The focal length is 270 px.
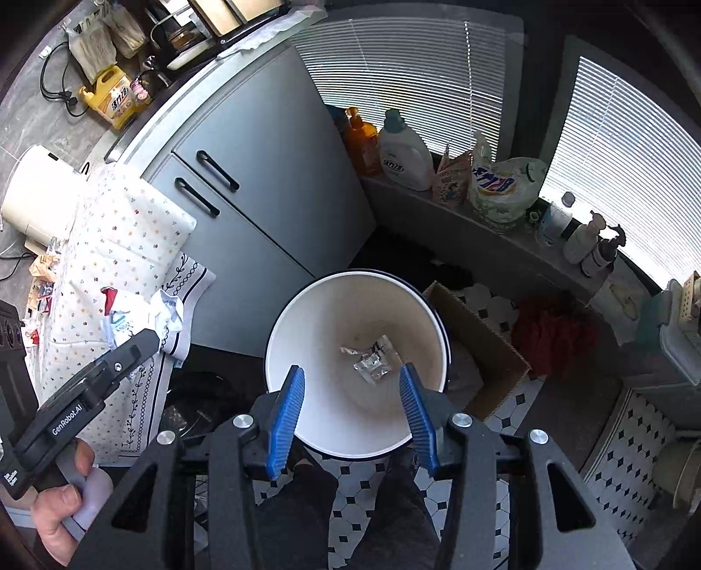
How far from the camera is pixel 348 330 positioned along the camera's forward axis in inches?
19.32

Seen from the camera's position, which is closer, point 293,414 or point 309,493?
point 293,414

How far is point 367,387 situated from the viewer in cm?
49.6

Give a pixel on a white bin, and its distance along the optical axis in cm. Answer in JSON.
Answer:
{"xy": [280, 333], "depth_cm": 37.0}

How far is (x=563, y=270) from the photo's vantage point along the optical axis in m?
0.54

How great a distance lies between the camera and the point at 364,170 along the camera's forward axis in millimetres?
759

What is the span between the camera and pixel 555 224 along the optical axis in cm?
48.2

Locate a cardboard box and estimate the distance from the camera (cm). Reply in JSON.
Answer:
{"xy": [477, 346], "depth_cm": 65.1}

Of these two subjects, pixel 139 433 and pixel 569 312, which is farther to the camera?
pixel 569 312

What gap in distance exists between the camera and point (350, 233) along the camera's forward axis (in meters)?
0.93

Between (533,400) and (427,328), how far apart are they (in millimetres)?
807

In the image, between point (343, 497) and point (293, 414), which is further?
point (343, 497)

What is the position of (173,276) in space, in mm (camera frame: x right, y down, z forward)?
(-341, -47, 439)

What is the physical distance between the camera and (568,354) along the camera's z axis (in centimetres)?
62.2

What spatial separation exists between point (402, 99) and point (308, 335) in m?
0.61

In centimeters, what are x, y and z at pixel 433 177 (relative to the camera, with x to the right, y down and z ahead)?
(22.9, -33.8, 66.3)

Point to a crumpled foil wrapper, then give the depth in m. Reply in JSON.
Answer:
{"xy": [373, 358], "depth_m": 0.512}

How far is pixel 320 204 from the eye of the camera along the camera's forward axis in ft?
2.37

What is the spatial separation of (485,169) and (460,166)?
8.2cm

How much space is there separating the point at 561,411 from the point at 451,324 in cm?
62.2
